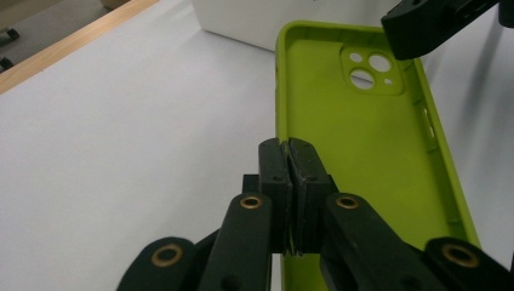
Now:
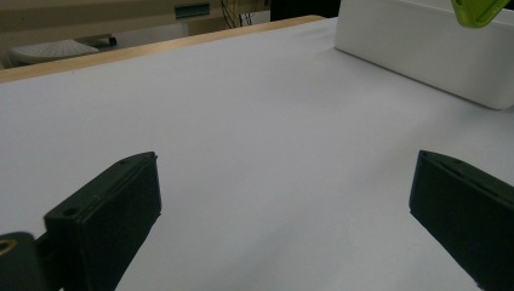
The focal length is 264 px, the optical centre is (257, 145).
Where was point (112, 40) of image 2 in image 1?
[11, 33]
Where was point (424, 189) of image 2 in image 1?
on the gripper
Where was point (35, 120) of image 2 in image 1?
out of view
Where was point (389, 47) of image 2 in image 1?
[253, 25]
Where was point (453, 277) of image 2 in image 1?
out of view
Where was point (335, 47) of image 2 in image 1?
[203, 29]
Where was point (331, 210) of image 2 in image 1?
out of view
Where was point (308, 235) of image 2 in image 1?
out of view
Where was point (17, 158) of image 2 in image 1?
out of view
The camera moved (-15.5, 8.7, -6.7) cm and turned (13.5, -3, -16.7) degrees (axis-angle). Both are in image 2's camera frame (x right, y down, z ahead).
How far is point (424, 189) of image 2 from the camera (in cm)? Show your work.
In image 1: it moves with the camera, so can't triangulate
Depth ≈ 7.5 cm
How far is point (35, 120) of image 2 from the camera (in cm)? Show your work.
In image 1: out of view, so can't triangulate
Depth ≈ 25.4 cm
